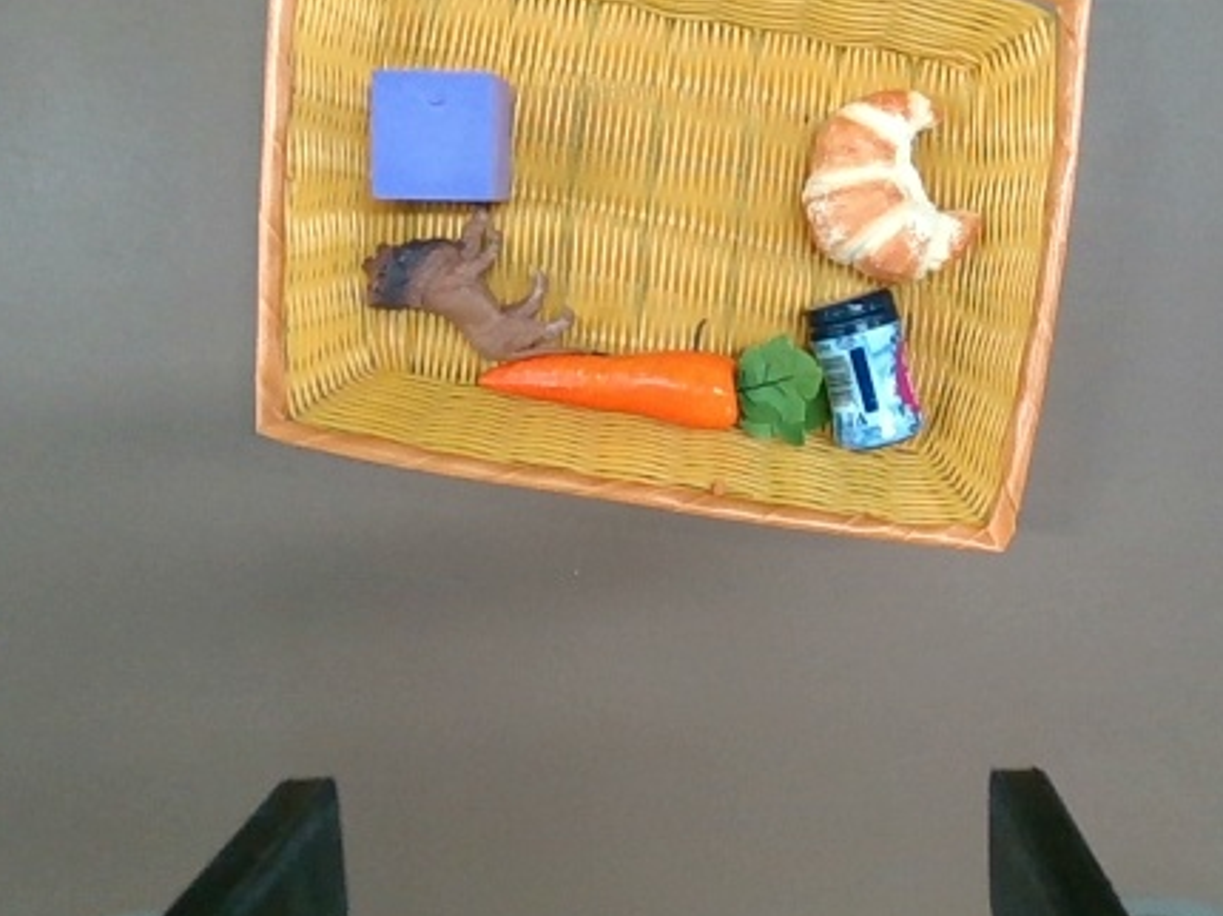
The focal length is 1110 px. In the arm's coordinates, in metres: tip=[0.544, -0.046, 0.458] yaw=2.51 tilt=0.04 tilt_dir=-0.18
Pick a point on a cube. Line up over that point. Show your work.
Cube: pixel (442, 126)
Where the gripper would land: (745, 394)
Offset right in the picture ≈ -0.146 m
Offset up in the picture ≈ 0.137 m
Picture right, in the arm's axes = (cos(yaw), sin(yaw)) = (cos(2.51), sin(2.51)) = (-0.807, 0.590)
Picture up, in the arm's axes = (-sin(yaw), cos(yaw)) = (-0.590, -0.807)
Move = offset right * picture right + offset up * picture up = -0.146 * (-0.807, 0.590) + 0.137 * (-0.590, -0.807) = (0.037, -0.197) m
Goal = tip + move = (0.544, -0.046) + (0.037, -0.197) = (0.581, -0.243) m
Distance to move = sqrt(0.037^2 + (-0.197)^2) = 0.200 m
Lined up already (within 0.02 m)? 0.200 >= 0.02, so no
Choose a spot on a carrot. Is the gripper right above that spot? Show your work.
Carrot: pixel (669, 385)
Where the gripper would land: (745, 394)
Offset right in the picture ≈ -0.039 m
Offset up in the picture ≈ 0.005 m
Picture right, in the arm's axes = (cos(yaw), sin(yaw)) = (cos(2.51), sin(2.51)) = (-0.807, 0.590)
Picture up, in the arm's axes = (-sin(yaw), cos(yaw)) = (-0.590, -0.807)
Move = offset right * picture right + offset up * picture up = -0.039 * (-0.807, 0.590) + 0.005 * (-0.590, -0.807) = (0.029, -0.027) m
Goal = tip + move = (0.544, -0.046) + (0.029, -0.027) = (0.573, -0.073) m
Distance to move = sqrt(0.029^2 + (-0.027)^2) = 0.040 m
Lined up (within 0.02 m)? 0.040 >= 0.02, so no
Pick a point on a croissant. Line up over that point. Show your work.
Croissant: pixel (871, 214)
Where the gripper would land: (745, 394)
Offset right in the picture ≈ 0.065 m
Offset up in the picture ≈ 0.092 m
Picture right, in the arm's axes = (cos(yaw), sin(yaw)) = (cos(2.51), sin(2.51)) = (-0.807, 0.590)
Picture up, in the arm's axes = (-sin(yaw), cos(yaw)) = (-0.590, -0.807)
Move = offset right * picture right + offset up * picture up = 0.065 * (-0.807, 0.590) + 0.092 * (-0.590, -0.807) = (-0.107, -0.036) m
Goal = tip + move = (0.544, -0.046) + (-0.107, -0.036) = (0.437, -0.082) m
Distance to move = sqrt((-0.107)^2 + (-0.036)^2) = 0.113 m
Lined up already (within 0.02 m)? 0.113 >= 0.02, so no
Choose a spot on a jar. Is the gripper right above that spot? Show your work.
Jar: pixel (860, 348)
Where the gripper would land: (745, 394)
Offset right in the picture ≈ 0.060 m
Offset up in the picture ≈ 0.025 m
Picture right, in the arm's axes = (cos(yaw), sin(yaw)) = (cos(2.51), sin(2.51)) = (-0.807, 0.590)
Picture up, in the arm's axes = (-sin(yaw), cos(yaw)) = (-0.590, -0.807)
Move = offset right * picture right + offset up * picture up = 0.060 * (-0.807, 0.590) + 0.025 * (-0.590, -0.807) = (-0.063, 0.015) m
Goal = tip + move = (0.544, -0.046) + (-0.063, 0.015) = (0.481, -0.031) m
Distance to move = sqrt((-0.063)^2 + 0.015^2) = 0.065 m
Lined up (within 0.02 m)? 0.065 >= 0.02, so no
